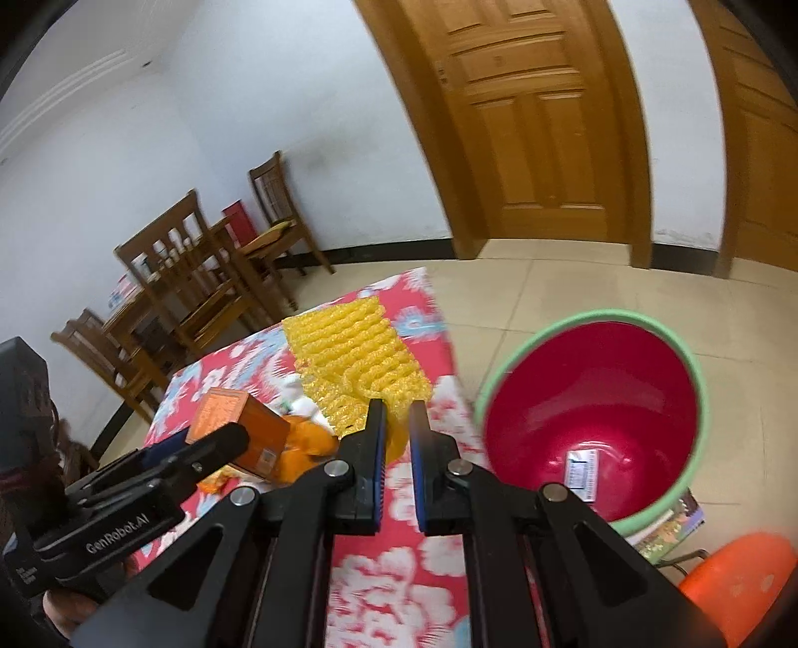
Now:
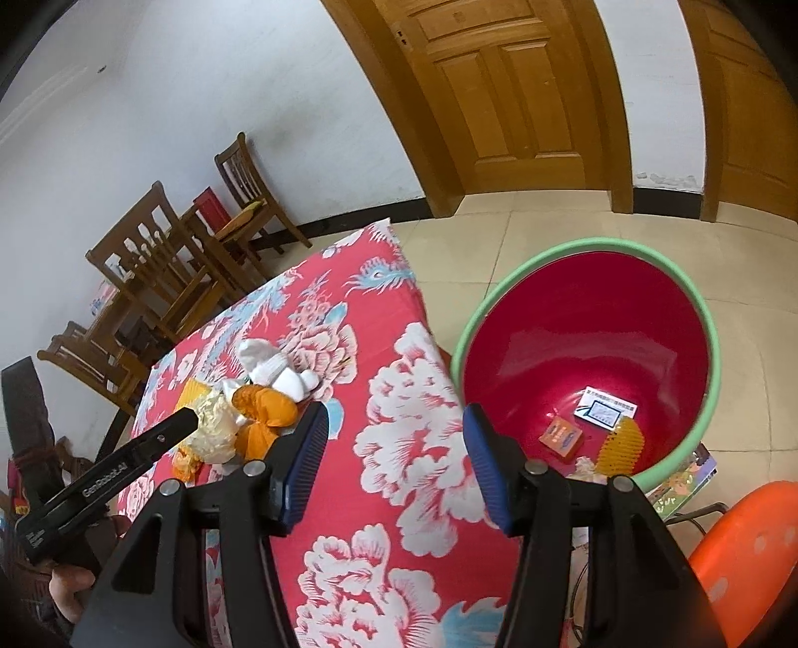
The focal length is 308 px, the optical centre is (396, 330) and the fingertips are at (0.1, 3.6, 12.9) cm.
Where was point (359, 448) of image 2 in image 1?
[391, 481]
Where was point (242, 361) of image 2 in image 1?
[283, 390]
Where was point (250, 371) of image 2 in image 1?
[291, 401]
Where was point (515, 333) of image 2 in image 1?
[532, 390]
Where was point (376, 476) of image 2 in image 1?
[406, 507]
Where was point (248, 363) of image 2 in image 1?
[291, 394]
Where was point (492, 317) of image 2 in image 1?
[513, 374]
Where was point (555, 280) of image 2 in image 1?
[571, 345]
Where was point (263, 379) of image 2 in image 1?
[306, 411]
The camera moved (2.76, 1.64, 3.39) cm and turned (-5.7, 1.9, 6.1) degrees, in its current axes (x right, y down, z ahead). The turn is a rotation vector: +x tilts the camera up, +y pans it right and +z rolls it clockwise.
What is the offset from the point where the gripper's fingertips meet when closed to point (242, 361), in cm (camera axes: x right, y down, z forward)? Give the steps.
Same point in image 1: (283, 390)
Lens distortion: too large to triangulate
Estimated depth: about 25.9 cm
Right of the camera: about -14.2 cm
Down from the camera: about 2.9 cm
From the fingertips = (right, down, depth) - fingertips = (-14.2, 2.9, 25.9) - (0.1, 3.6, 12.9) = (-14.3, -0.7, 13.0) cm
Would the fingertips close on that exact spot? no
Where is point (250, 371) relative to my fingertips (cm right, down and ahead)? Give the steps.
Same point in image 1: (291, 401)
Lens distortion: too large to triangulate
Estimated depth: about 26.4 cm
Right of the camera: about -13.7 cm
Down from the camera: about 3.8 cm
From the fingertips = (right, down, depth) - fingertips = (-13.7, 3.8, 26.4) - (0.1, 3.6, 12.9) = (-13.8, 0.2, 13.5) cm
Would the fingertips close on that exact spot? no
